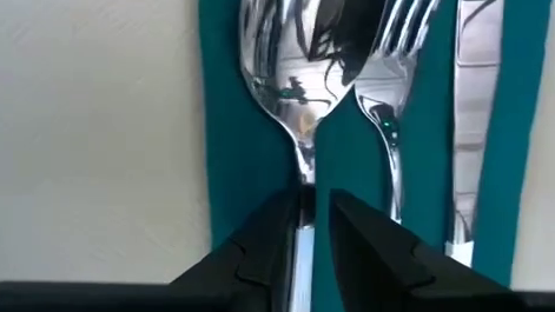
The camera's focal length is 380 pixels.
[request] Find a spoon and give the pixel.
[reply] (x=306, y=31)
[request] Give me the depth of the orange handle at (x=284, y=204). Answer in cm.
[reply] This photo doesn't show any orange handle.
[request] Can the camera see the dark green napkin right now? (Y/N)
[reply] Y
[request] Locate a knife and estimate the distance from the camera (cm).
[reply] (x=476, y=54), 13.3 centimetres
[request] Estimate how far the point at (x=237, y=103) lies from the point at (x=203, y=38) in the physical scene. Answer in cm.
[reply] The point at (x=237, y=103) lies at a distance from the point at (x=203, y=38) of about 1.9 centimetres.
